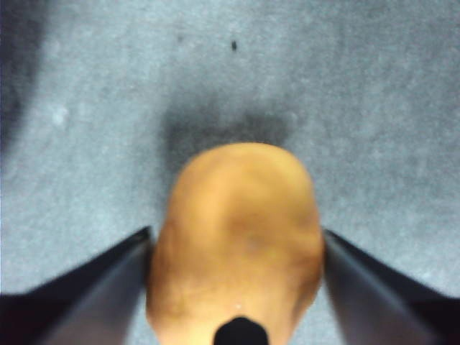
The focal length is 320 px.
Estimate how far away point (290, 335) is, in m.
0.096
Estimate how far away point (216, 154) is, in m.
0.109
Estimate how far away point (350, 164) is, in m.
0.150
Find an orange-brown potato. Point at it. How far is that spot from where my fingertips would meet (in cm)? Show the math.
Where the fingertips would meet: pixel (235, 234), depth ≈ 13.4 cm
Orange-brown potato: pixel (238, 251), depth ≈ 9.0 cm
Ahead = object depth - fingertip depth = 9.0 - 13.4 = -4.4 cm
Right of the fingertips ≈ 0.1 cm
Down from the fingertips ≈ -0.4 cm
Straight-line distance = √(ahead² + right² + down²) = √((-4.4)² + 0.1² + (-0.4)²) = 4.4 cm
